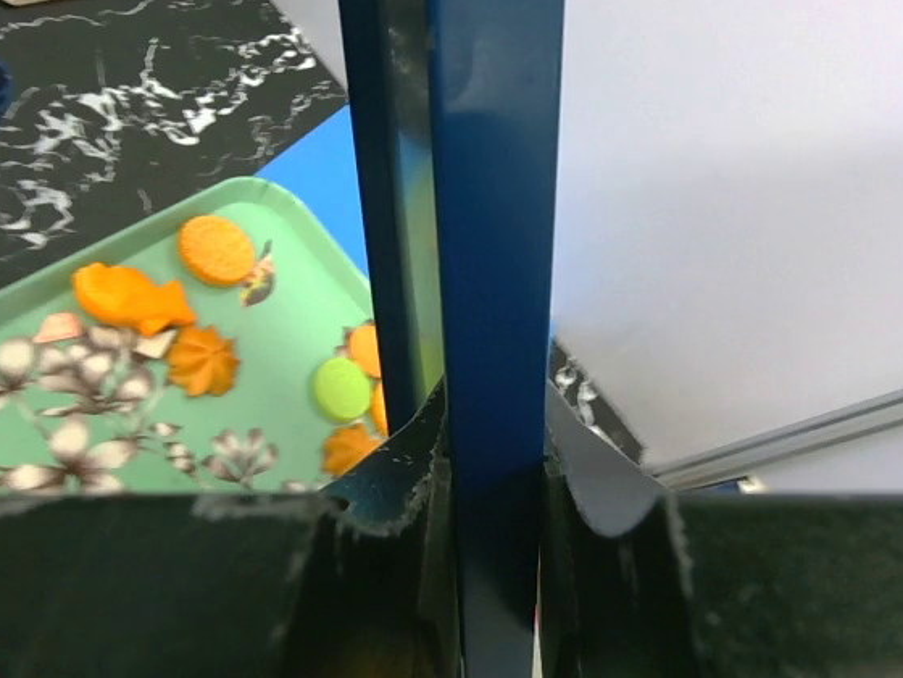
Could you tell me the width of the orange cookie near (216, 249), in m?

Roughly 0.046 m

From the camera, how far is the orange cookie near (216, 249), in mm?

Roughly 392 mm

